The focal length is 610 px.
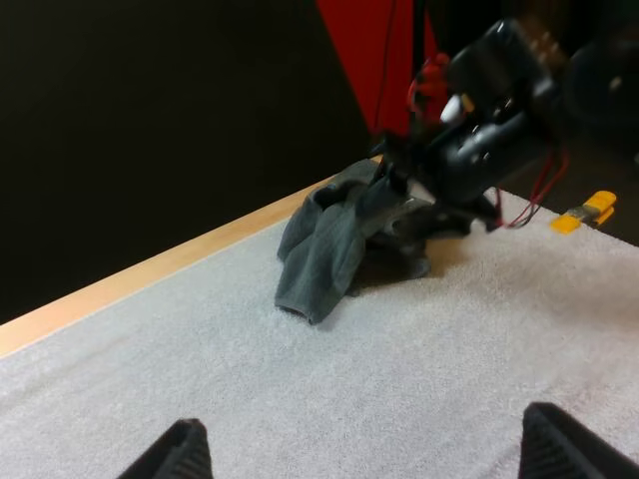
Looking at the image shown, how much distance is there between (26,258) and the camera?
103.1 centimetres

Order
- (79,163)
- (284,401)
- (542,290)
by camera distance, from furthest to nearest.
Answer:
(79,163), (542,290), (284,401)

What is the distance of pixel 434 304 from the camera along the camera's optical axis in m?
0.617

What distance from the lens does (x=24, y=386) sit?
1.587 feet

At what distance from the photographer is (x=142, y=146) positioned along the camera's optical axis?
3.530 feet

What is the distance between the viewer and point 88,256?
3.576 ft

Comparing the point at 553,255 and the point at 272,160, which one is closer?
the point at 553,255

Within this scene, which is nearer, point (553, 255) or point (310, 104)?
point (553, 255)

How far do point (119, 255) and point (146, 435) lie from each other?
727 mm

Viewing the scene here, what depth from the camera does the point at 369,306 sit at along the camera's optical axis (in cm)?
59.3

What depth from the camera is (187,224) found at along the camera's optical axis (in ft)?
3.906

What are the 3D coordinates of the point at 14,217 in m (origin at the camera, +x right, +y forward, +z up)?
(-0.516, 0.994, 0.054)

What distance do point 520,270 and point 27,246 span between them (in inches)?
31.37

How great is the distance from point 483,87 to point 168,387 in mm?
346

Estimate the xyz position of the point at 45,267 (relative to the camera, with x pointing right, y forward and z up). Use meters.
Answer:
(-0.494, 1.053, -0.031)

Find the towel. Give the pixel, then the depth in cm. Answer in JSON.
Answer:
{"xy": [329, 245], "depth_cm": 59.4}

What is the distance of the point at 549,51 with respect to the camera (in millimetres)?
468

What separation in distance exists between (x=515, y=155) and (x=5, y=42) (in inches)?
29.84
